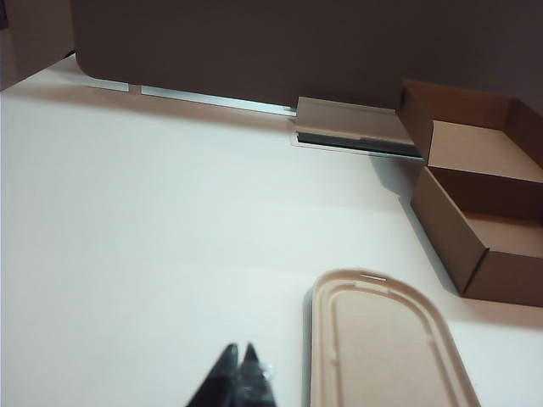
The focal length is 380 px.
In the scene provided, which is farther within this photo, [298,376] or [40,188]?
[40,188]

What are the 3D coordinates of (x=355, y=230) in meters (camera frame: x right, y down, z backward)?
(0.095, 0.032, -0.475)

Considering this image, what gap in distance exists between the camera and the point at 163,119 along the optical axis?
0.677m

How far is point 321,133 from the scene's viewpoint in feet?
2.428

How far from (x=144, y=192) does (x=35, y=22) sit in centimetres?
217.1

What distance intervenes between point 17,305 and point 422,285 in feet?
1.224

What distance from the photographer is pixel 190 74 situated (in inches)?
29.22

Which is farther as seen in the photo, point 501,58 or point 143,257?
point 501,58

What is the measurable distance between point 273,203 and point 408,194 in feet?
0.716

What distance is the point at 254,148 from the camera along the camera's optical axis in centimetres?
63.4

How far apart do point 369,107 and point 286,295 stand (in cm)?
51.2

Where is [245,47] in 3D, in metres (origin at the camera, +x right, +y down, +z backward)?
(-0.061, -0.291, -0.714)

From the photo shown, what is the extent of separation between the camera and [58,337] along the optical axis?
290 millimetres

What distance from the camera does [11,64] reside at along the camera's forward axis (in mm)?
2186

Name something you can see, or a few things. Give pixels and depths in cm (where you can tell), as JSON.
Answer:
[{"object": "box", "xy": [479, 213], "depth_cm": 55.6}, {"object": "low grey cable cover", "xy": [348, 127]}, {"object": "lid", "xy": [382, 343], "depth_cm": 33.2}]

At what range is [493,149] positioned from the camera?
2.031 ft

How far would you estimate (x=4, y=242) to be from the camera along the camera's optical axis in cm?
36.5

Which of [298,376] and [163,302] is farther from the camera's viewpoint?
[163,302]
